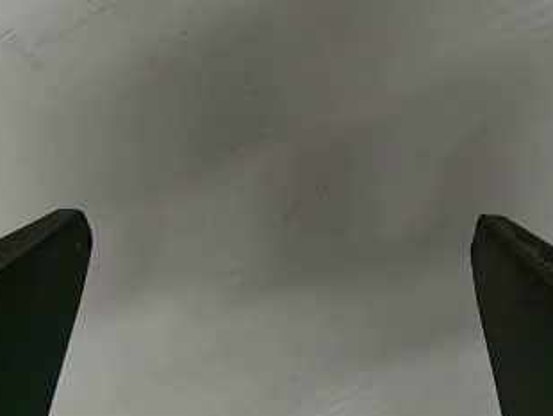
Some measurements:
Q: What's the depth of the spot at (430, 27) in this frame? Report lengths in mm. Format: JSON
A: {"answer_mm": 155}
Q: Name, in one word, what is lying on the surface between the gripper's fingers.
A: Nothing
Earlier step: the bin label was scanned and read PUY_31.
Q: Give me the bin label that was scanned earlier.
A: PUY_31
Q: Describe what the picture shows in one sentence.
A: Two dark gripper fingers reach in from the lower left and lower right over an empty, scuffed pale grey surface with soft shadows.
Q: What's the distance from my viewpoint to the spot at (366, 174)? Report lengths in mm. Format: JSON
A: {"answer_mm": 179}
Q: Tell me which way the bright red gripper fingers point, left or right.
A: They're dark, not red, and point upward.
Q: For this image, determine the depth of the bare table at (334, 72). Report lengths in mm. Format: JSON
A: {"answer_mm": 162}
